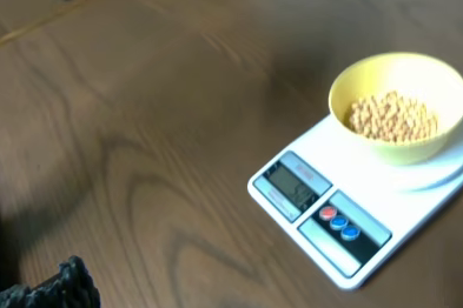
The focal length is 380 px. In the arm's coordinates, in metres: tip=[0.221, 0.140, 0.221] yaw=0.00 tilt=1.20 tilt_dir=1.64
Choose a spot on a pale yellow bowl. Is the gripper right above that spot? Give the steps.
Pale yellow bowl: at (412, 74)
Where the gripper would land: below the picture
Gap right in the picture ≈ 0.112 m
Gap up in the picture ≈ 0.275 m
Picture right, in the arm's axes = (cos(yaw), sin(yaw)) = (cos(0.00), sin(0.00)) = (1.000, 0.000)
Picture up, in the arm's axes = (-sin(yaw), cos(yaw)) = (0.000, 1.000)
Move = gap right * picture right + gap up * picture up = 0.112 * (1.000, 0.000) + 0.275 * (0.000, 1.000) = (0.112, 0.275) m
Goal = tip + move = (0.221, 0.140) + (0.112, 0.275) = (0.333, 0.415) m
Distance to move = sqrt(0.112^2 + 0.275^2) = 0.297 m
Lined up (within 0.02 m)? 0.297 >= 0.02, so no
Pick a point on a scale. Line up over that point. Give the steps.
Scale: at (350, 203)
Where the gripper would land: below the picture
Gap right in the picture ≈ 0.033 m
Gap up in the picture ≈ 0.167 m
Picture right, in the arm's axes = (cos(yaw), sin(yaw)) = (cos(0.00), sin(0.00)) = (1.000, 0.000)
Picture up, in the arm's axes = (-sin(yaw), cos(yaw)) = (0.000, 1.000)
Move = gap right * picture right + gap up * picture up = 0.033 * (1.000, 0.000) + 0.167 * (0.000, 1.000) = (0.033, 0.167) m
Goal = tip + move = (0.221, 0.140) + (0.033, 0.167) = (0.254, 0.307) m
Distance to move = sqrt(0.033^2 + 0.167^2) = 0.170 m
Lined up before the move (within 0.02 m)? 0.170 >= 0.02, so no
